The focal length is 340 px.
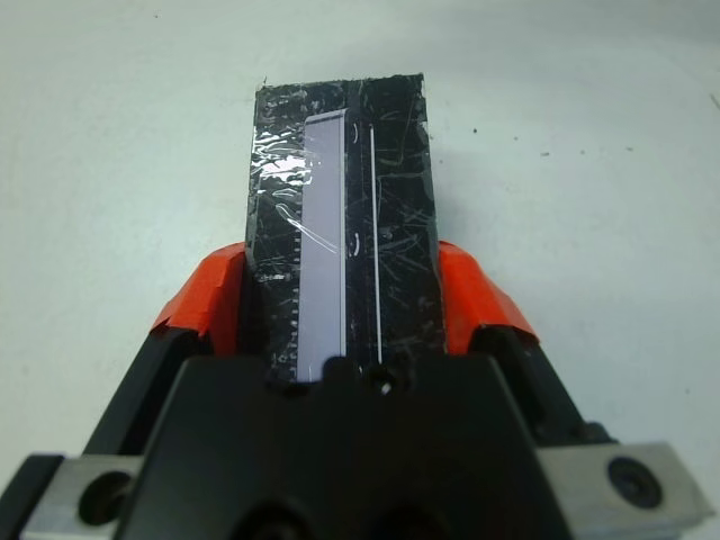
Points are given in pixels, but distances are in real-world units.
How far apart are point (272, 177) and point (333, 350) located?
6.2 centimetres

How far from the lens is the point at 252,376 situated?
2.26 inches

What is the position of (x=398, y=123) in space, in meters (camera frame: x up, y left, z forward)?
(0.054, -0.020, 0.115)

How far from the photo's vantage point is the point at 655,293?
0.114 metres

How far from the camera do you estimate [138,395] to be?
65 mm

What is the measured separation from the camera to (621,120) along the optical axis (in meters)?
0.146

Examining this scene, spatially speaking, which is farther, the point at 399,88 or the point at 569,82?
the point at 569,82

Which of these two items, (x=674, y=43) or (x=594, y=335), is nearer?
(x=594, y=335)

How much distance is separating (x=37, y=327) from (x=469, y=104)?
21.4 centimetres

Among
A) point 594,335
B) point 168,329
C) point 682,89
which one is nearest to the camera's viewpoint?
point 168,329

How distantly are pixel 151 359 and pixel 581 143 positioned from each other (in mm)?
176

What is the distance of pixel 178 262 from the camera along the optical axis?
0.144 meters

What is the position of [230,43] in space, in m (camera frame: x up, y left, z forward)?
(0.142, 0.064, 0.199)

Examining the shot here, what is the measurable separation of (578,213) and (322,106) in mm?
104

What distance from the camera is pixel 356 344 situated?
98 mm

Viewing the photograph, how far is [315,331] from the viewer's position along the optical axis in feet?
0.330

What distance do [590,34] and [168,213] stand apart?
0.235m

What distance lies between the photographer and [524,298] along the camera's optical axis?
0.120m

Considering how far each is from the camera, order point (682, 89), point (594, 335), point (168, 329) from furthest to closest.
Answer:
1. point (682, 89)
2. point (594, 335)
3. point (168, 329)

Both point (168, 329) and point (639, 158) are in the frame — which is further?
point (639, 158)

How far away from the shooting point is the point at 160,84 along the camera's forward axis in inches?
7.51

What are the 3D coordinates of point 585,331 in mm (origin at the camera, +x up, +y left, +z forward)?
(-16, -83, 113)

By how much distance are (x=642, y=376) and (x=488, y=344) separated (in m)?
0.067
